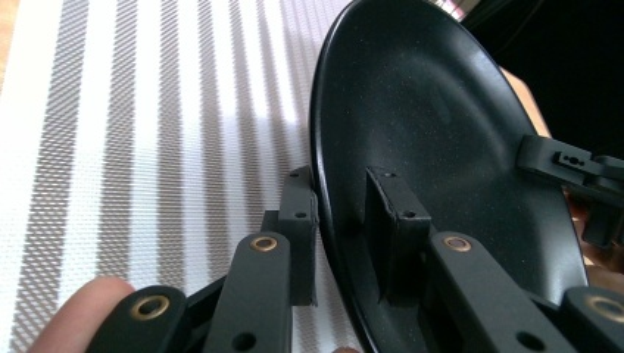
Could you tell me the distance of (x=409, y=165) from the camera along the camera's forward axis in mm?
168

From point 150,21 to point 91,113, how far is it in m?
0.07

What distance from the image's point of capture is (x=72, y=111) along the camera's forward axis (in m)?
0.14

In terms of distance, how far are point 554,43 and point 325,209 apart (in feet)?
4.95

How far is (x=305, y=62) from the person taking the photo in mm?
252

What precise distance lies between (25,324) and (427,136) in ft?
0.64

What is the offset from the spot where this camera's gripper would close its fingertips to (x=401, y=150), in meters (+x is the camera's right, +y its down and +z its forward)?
(0.037, -0.020, 0.054)

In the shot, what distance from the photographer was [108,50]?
161mm

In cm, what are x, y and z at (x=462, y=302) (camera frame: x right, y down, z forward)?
(2.6, 2.1, 5.3)

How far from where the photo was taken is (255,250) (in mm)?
67

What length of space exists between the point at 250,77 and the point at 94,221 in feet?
0.41

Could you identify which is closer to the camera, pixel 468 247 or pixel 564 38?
pixel 468 247

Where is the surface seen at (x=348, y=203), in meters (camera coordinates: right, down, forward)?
(0.013, 0.009, 0.107)

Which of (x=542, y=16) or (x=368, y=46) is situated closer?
(x=368, y=46)

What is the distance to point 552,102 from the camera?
117.6cm

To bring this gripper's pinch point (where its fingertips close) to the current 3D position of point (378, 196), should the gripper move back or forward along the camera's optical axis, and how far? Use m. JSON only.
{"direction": "back", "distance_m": 0.025}

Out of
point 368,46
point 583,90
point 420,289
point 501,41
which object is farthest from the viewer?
point 501,41

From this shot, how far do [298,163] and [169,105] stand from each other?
0.268 ft

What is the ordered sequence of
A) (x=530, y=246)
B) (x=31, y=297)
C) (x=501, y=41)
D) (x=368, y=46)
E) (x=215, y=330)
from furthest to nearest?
(x=501, y=41) > (x=530, y=246) > (x=368, y=46) > (x=31, y=297) > (x=215, y=330)

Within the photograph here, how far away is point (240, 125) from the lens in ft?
0.62

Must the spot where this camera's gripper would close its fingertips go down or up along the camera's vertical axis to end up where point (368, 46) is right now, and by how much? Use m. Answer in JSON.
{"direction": "up", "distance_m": 0.073}

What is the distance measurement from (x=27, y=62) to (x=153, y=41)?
60 mm

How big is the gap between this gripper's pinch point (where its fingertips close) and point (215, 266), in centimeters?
7.7

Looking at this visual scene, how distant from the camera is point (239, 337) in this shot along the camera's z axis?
0.05m

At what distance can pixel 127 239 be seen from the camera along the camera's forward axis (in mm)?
136

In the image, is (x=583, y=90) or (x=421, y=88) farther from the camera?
(x=583, y=90)

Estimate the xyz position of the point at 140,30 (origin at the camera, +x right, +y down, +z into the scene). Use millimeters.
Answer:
(-95, -81, 176)
